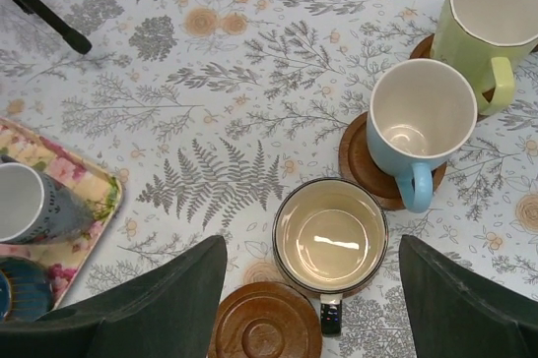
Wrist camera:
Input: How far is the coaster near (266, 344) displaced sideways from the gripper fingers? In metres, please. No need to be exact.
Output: left 0.05 metres
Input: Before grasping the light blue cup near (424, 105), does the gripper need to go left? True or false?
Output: false
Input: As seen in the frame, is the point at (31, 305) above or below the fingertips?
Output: below
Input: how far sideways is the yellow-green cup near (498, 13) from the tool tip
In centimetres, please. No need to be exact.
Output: right 16 centimetres
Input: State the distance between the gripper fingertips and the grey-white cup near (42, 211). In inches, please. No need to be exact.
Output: 11 inches
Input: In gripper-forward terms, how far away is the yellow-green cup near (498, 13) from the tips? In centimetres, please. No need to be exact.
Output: 25 centimetres
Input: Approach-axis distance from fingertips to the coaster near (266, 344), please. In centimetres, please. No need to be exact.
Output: 4 centimetres
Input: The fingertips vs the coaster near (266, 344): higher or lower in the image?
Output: higher
